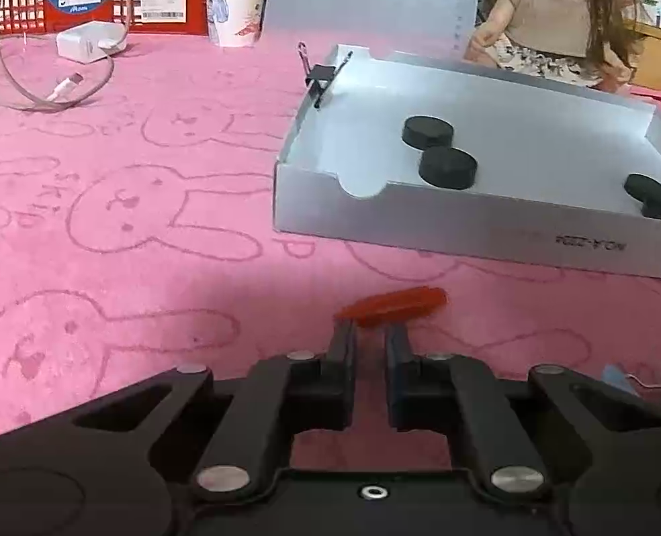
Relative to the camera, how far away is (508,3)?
0.453 meters

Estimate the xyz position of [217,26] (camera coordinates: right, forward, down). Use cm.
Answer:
(-12.5, 48.1, -25.4)

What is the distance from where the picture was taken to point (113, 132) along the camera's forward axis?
302mm

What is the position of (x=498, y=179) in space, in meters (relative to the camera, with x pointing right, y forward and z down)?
(0.101, 0.288, -0.053)

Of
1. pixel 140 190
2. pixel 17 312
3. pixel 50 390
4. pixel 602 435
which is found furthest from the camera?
pixel 140 190

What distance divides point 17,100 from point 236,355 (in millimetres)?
327

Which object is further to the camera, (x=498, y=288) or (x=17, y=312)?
(x=498, y=288)

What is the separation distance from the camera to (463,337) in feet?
0.621

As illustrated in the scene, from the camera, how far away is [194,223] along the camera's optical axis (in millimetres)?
233

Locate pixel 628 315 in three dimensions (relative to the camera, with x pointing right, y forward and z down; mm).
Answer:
(136, 201, 25)

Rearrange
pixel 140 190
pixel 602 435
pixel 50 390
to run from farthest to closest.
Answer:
pixel 140 190 → pixel 50 390 → pixel 602 435

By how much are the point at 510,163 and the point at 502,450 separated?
0.273 m

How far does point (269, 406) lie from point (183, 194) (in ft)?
0.620

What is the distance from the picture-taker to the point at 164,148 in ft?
0.955

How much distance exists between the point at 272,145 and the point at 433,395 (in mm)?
235

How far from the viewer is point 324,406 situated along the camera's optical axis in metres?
0.098

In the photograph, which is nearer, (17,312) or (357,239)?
(17,312)

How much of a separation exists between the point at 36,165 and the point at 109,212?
0.081m

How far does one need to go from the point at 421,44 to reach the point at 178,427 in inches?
19.12

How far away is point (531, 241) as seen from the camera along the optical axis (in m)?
0.217

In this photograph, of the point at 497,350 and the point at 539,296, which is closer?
the point at 497,350

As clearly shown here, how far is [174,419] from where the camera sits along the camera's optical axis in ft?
0.258

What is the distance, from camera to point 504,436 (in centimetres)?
7.1
